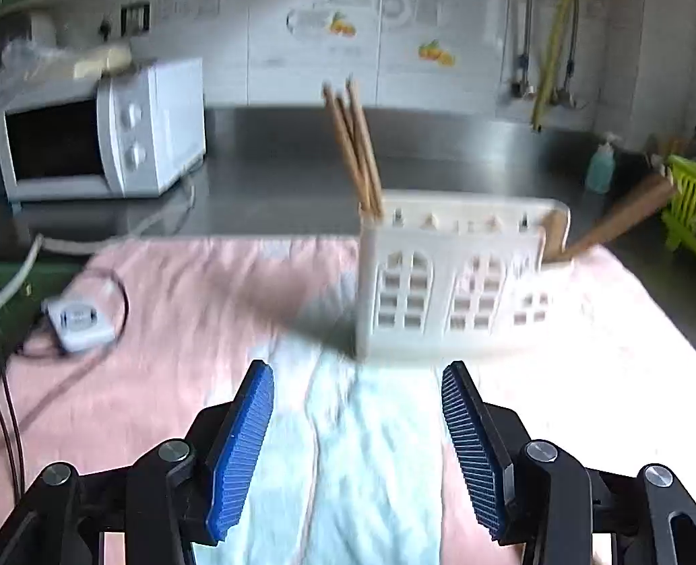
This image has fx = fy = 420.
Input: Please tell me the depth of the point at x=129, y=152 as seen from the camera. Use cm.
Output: Estimated at 66.9 centimeters.
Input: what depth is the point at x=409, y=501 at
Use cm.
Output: It's roughly 26.1 centimeters from the lens.
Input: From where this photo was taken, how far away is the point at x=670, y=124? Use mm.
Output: Approximately 844 millimeters.
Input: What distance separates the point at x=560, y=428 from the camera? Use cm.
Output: Looks like 30.9 centimeters.
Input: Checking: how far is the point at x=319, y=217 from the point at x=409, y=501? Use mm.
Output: I get 503 millimeters.
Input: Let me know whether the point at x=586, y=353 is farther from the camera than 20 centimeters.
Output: Yep
